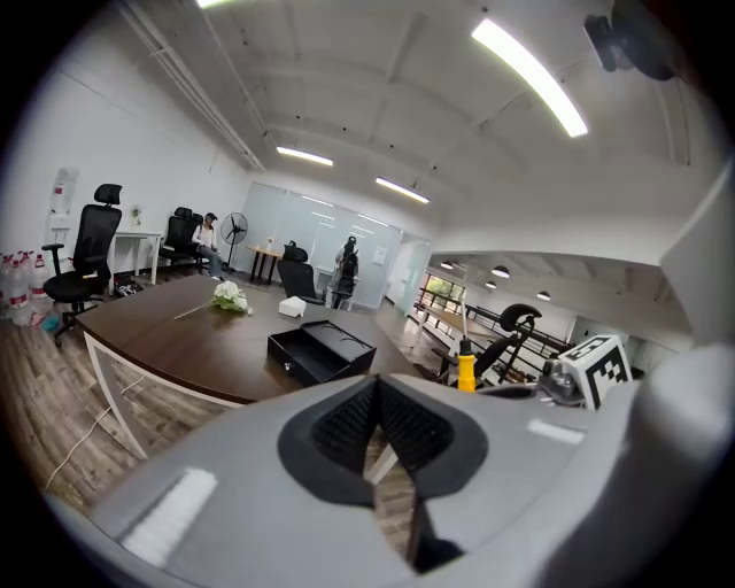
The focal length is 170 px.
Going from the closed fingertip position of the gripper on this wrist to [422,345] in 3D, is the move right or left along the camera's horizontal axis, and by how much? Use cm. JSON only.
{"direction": "right", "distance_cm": 102.0}

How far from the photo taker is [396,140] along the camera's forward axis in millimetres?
2814

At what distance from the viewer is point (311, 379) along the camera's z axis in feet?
1.24

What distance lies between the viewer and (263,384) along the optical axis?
0.34 meters

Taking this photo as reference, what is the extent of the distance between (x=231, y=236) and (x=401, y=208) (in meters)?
4.40

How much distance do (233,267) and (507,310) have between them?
17.053 feet

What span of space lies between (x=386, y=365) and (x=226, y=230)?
479.0cm

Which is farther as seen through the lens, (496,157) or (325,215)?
(325,215)

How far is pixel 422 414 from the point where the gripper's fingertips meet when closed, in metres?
0.05

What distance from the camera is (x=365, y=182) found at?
4.01 metres

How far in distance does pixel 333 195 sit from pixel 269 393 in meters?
4.61

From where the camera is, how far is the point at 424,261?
4805mm

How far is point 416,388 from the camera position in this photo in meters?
0.09

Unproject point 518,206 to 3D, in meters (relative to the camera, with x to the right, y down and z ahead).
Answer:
(2.643, -1.537, 2.313)

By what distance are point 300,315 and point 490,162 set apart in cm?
413.0

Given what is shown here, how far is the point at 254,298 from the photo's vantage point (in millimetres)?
830

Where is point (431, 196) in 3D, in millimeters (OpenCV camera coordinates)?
(1627, -2531, 4090)

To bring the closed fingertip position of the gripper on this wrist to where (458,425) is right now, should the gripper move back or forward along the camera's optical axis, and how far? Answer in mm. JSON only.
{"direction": "back", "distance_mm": 61}

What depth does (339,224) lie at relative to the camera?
417.5 centimetres

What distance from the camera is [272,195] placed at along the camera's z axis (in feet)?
12.24

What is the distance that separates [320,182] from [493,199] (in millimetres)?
4032

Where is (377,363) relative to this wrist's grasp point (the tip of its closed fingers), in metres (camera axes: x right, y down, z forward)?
(0.021, 0.217, 0.517)

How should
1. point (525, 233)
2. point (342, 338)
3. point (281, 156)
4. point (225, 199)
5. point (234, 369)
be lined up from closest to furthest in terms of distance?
point (234, 369) < point (342, 338) < point (525, 233) < point (225, 199) < point (281, 156)

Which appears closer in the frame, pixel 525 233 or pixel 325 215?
pixel 525 233

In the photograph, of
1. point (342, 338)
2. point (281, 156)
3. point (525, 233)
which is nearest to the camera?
point (342, 338)

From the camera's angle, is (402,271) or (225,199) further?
(402,271)

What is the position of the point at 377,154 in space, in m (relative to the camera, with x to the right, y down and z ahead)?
(0.169, -3.099, 3.266)
